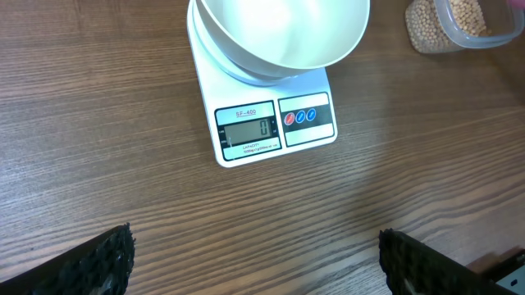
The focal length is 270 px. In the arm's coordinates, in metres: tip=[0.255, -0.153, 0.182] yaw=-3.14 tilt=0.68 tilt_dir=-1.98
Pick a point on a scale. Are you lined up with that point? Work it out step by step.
Scale: at (271, 115)
Going straight down, the gripper lands at: (204, 207)
Offset right in the picture: about 0.065 m
Offset up in the picture: about 0.100 m
Picture right, in the arm's axes = (cos(yaw), sin(yaw)) = (cos(-3.14), sin(-3.14)) = (-1.000, -0.002)
Picture up, in the arm's axes = (-sin(yaw), cos(yaw)) = (0.002, -1.000)
Move = offset right * picture right + offset up * picture up = 0.065 * (-1.000, -0.002) + 0.100 * (0.002, -1.000) = (-0.065, -0.100) m
Goal = tip + move = (0.255, -0.153) + (-0.065, -0.100) = (0.190, -0.253) m
Length of the move = sqrt((-0.065)^2 + (-0.100)^2) = 0.119 m
Lined up (within 0.02 m)? 0.119 >= 0.02, so no
